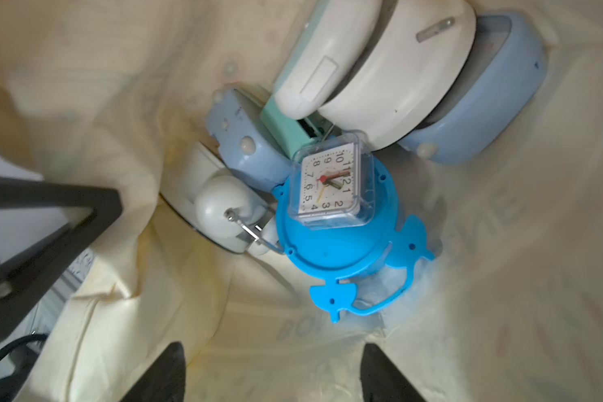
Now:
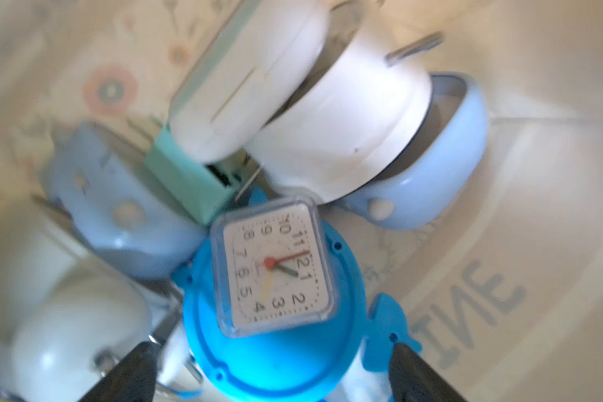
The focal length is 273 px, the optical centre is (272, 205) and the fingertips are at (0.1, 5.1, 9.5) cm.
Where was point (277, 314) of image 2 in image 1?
[324, 211]
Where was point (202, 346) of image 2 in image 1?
[284, 233]
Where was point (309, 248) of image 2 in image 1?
[351, 172]
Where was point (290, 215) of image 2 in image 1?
[345, 150]
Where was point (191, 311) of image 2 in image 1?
[280, 212]
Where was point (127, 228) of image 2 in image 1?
[247, 154]
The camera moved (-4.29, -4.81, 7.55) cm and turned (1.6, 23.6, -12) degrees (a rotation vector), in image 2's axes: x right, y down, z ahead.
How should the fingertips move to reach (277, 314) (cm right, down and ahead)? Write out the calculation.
Match in image 1: (324, 211)
Lens distortion: small, but non-square pixels can throw off triangulation
Depth ~ 13.7 cm
Right of the camera ~ 0.2 cm
Down from the camera ~ 5.1 cm
From the fingertips = (right, down, depth) - fingertips = (0.2, 5.1, 13.7) - (0.1, 5.1, 9.5) = (0.1, 0.0, 4.2) cm
Is that point where the fingertips would close? no
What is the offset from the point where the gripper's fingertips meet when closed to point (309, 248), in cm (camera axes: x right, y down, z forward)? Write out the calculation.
Match in image 1: (351, 172)
Lens distortion: small, but non-square pixels can throw off triangulation
Depth ~ 14.2 cm
Right of the camera = (x - centre x) * depth / focal length = (309 - 272) * 14.2 / 273 = 1.9 cm
Down from the camera = (y - centre y) * depth / focal length = (248 - 205) * 14.2 / 273 = 2.2 cm
From the fingertips = (right, down, depth) - fingertips = (1.9, 2.2, 14.2) - (0.1, 5.1, 9.5) = (1.8, -2.9, 4.7) cm
Is that point where the fingertips would close? no
